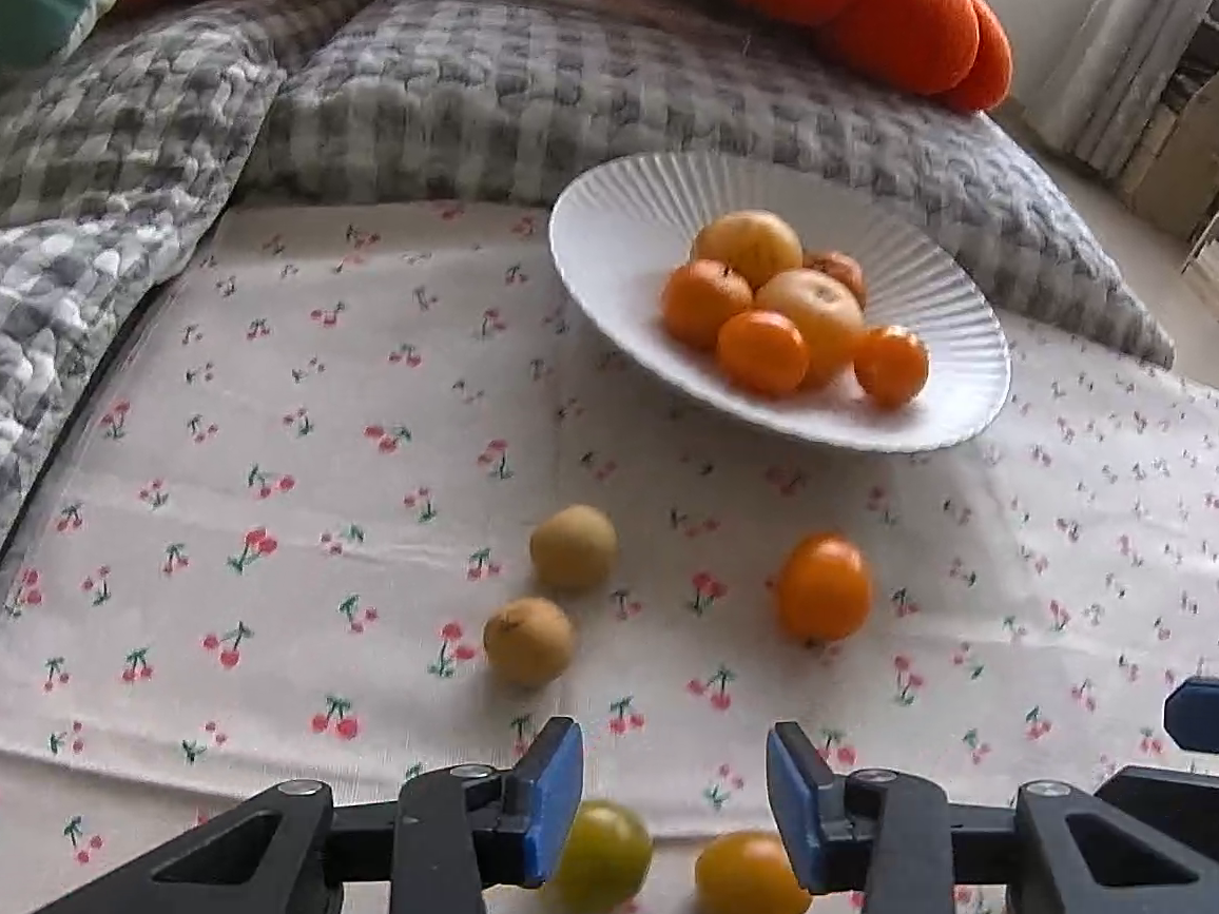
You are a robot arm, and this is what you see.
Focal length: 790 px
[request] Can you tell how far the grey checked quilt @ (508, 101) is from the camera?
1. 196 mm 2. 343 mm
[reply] 2. 343 mm
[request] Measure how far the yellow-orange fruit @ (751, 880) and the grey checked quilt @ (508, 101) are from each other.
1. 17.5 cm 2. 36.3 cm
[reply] 2. 36.3 cm
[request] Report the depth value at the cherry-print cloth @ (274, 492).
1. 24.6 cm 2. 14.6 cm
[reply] 1. 24.6 cm
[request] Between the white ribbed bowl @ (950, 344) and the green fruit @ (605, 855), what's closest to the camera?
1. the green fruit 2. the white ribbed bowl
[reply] 1. the green fruit
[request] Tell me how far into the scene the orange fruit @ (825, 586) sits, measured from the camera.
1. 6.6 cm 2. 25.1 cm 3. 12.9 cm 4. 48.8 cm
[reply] 2. 25.1 cm
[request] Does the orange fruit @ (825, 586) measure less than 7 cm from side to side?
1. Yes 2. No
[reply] 1. Yes
